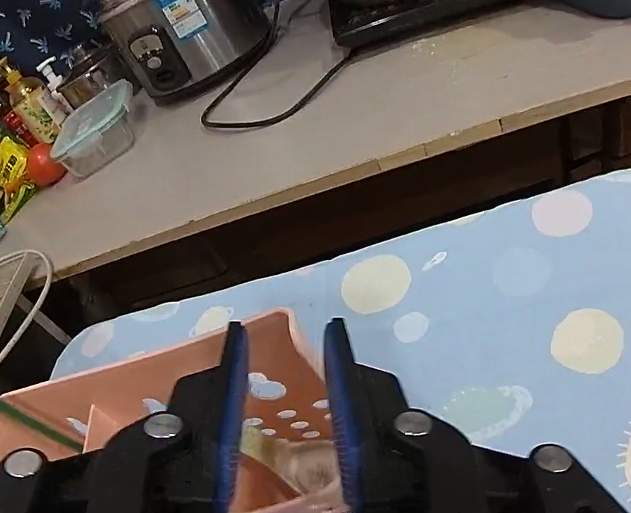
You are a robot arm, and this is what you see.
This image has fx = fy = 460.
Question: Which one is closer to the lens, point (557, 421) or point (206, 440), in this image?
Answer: Point (206, 440), by the look of it.

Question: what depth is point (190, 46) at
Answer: Maybe 59.4 centimetres.

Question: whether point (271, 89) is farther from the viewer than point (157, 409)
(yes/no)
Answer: Yes.

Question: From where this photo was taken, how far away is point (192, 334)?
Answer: Close to 38.9 centimetres.

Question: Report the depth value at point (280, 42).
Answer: Approximately 68.4 centimetres.

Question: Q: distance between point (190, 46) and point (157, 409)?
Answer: About 54.7 centimetres apart.

